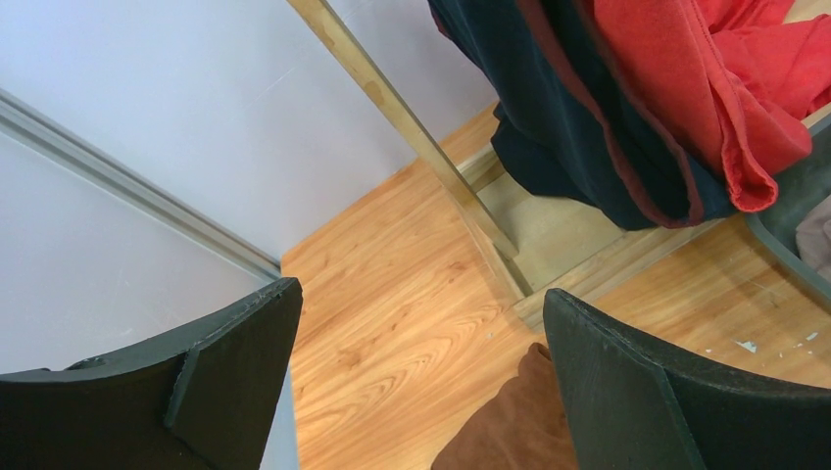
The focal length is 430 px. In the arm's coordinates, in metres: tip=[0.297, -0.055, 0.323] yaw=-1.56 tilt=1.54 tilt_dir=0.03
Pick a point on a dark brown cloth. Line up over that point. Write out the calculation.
Dark brown cloth: at (514, 436)
Going straight down, the gripper lands at: (615, 454)
Error right in the picture ≈ -0.066 m
Error up in the picture ≈ 0.009 m
Picture right, in the arm's axes = (cos(yaw), sin(yaw)) = (cos(-1.56), sin(-1.56)) = (0.011, -1.000)
Picture up, in the arm's axes = (-sin(yaw), cos(yaw)) = (1.000, 0.011)
Move = error right × picture right + error up × picture up = -0.066 × (0.011, -1.000) + 0.009 × (1.000, 0.011) = (0.008, 0.066) m
Target = tip + move = (0.297, -0.055) + (0.008, 0.066) = (0.305, 0.011) m
Distance to move = √(0.008² + 0.066²) = 0.066 m
Lined up before moving (within 0.02 m)? 0.066 ≥ 0.02, so no
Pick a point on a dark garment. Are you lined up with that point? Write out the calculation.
Dark garment: at (584, 147)
Going straight down, the gripper lands at: (615, 454)
Error right in the picture ≈ 0.060 m, ignoring height (the point only appears left of the landing spot because of the viewpoint)
Error up in the picture ≈ 0.156 m
Picture right, in the arm's axes = (cos(yaw), sin(yaw)) = (cos(-1.56), sin(-1.56)) = (0.011, -1.000)
Picture up, in the arm's axes = (-sin(yaw), cos(yaw)) = (1.000, 0.011)
Move = error right × picture right + error up × picture up = 0.060 × (0.011, -1.000) + 0.156 × (1.000, 0.011) = (0.157, -0.058) m
Target = tip + move = (0.297, -0.055) + (0.157, -0.058) = (0.454, -0.113) m
Distance to move = √(0.157² + (-0.058)²) = 0.167 m
Lined up (within 0.02 m)? 0.167 ≥ 0.02, so no
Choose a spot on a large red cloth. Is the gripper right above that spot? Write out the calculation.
Large red cloth: at (725, 70)
Going straight down, the gripper lands at: (615, 454)
Error right in the picture ≈ 0.140 m
Error up in the picture ≈ 0.135 m
Picture right, in the arm's axes = (cos(yaw), sin(yaw)) = (cos(-1.56), sin(-1.56)) = (0.011, -1.000)
Picture up, in the arm's axes = (-sin(yaw), cos(yaw)) = (1.000, 0.011)
Move = error right × picture right + error up × picture up = 0.140 × (0.011, -1.000) + 0.135 × (1.000, 0.011) = (0.137, -0.139) m
Target = tip + move = (0.297, -0.055) + (0.137, -0.139) = (0.434, -0.194) m
Distance to move = √(0.137² + (-0.139)²) = 0.195 m
Lined up (within 0.02 m)? 0.195 ≥ 0.02, so no
